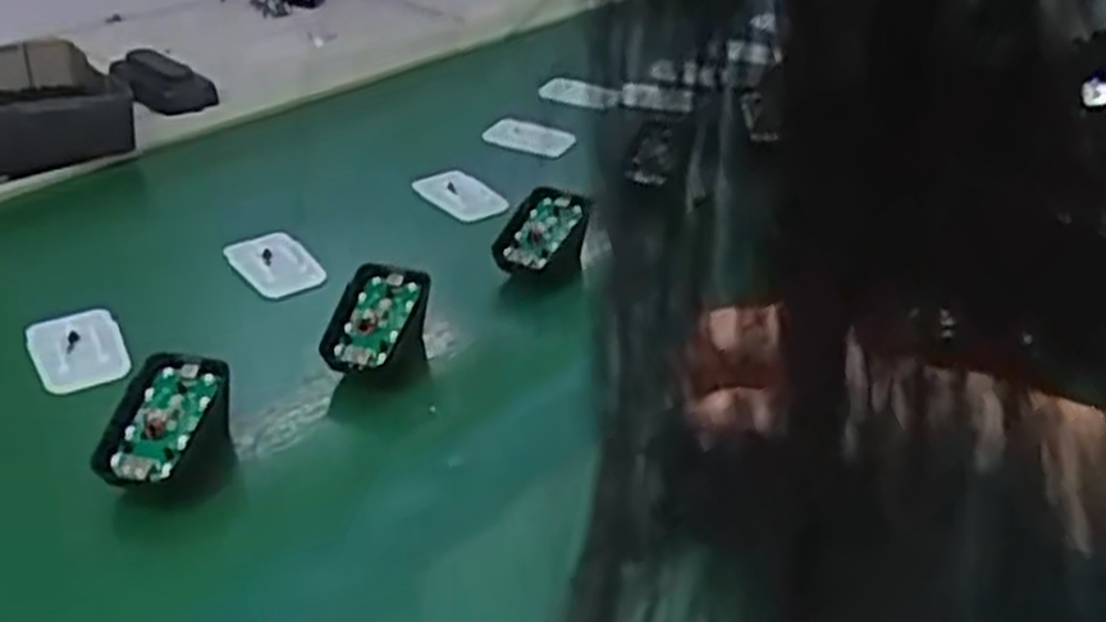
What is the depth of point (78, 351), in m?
0.555
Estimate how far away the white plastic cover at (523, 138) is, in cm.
83.8
